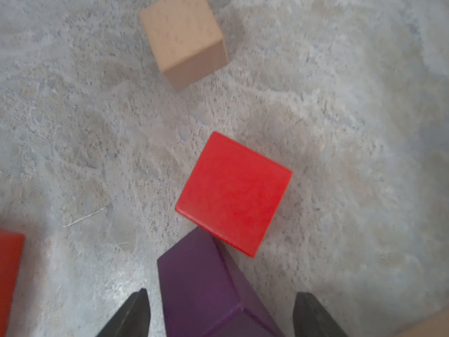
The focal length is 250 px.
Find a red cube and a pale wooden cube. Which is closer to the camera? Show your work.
Red cube: at (232, 194), depth: about 8.4 cm
Pale wooden cube: at (182, 30), depth: about 10.6 cm
Depths: 8.4 < 10.6
Answer: red cube
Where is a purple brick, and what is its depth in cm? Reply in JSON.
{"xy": [224, 334], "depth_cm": 7.9}
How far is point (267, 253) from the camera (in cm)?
10.7
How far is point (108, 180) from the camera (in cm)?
12.4
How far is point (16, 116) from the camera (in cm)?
13.8
